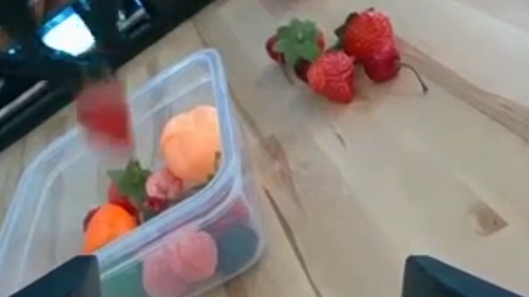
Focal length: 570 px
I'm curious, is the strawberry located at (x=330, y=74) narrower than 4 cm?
Yes.
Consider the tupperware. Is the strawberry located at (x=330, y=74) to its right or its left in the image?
Right.
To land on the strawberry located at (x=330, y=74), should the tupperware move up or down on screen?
Up.
